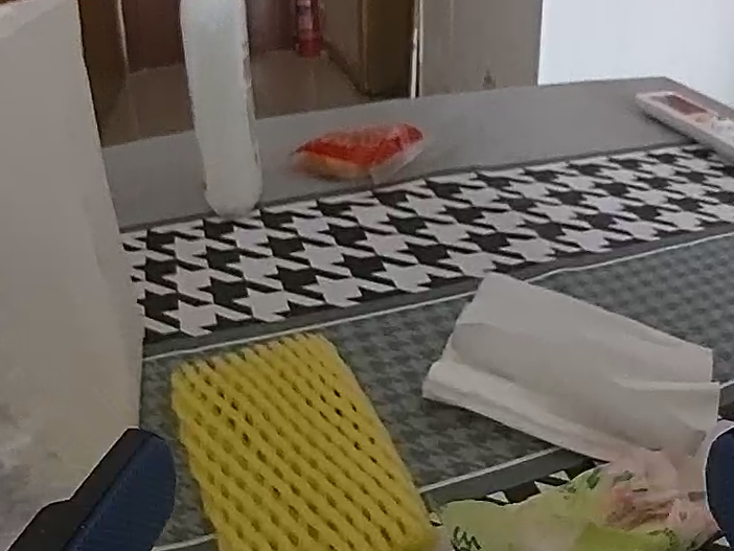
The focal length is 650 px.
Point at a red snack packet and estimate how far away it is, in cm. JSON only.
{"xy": [361, 152], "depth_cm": 41.6}
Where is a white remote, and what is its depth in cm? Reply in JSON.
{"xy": [731, 139], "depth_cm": 46.0}
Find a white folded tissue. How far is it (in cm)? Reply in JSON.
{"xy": [570, 367], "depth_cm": 24.7}
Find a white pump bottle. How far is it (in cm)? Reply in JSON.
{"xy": [218, 72], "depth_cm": 33.6}
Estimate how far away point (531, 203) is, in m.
0.400
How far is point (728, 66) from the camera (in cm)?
164.3
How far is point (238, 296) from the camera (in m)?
0.312
